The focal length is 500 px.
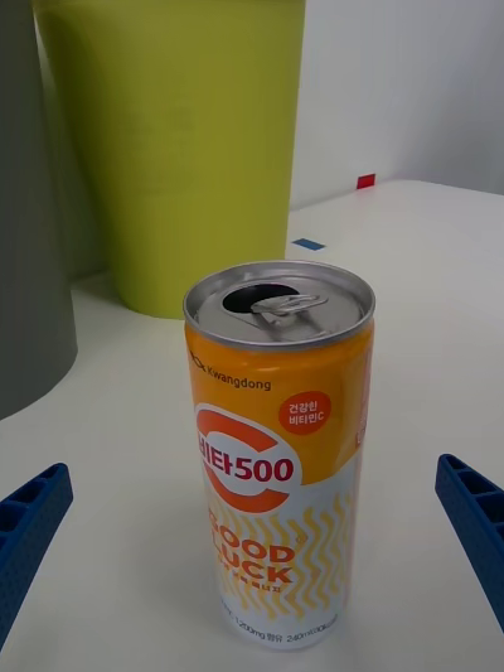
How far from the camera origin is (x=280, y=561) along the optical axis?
153mm

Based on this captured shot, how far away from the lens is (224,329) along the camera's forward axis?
0.414 ft

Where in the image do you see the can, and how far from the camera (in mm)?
[279,457], 131 mm

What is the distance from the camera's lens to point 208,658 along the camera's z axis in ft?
0.590

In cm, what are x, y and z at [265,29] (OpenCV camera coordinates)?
(0.8, -19.6, 31.4)

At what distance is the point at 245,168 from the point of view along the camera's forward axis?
35.6 centimetres

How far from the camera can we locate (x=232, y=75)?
12.43 inches

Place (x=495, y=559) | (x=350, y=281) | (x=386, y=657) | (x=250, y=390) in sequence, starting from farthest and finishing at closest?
(x=386, y=657), (x=350, y=281), (x=250, y=390), (x=495, y=559)

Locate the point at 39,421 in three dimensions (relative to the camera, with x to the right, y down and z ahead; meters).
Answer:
(-0.132, 0.053, 0.308)

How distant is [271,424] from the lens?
12.6cm

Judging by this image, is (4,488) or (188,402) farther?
(188,402)

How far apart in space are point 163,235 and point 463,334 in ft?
0.783

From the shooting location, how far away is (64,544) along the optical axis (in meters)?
0.228

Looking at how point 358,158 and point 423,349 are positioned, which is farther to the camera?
point 358,158

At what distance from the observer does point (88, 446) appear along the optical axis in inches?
11.19

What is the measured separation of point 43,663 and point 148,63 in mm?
312

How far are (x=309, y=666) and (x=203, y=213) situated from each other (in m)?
0.286
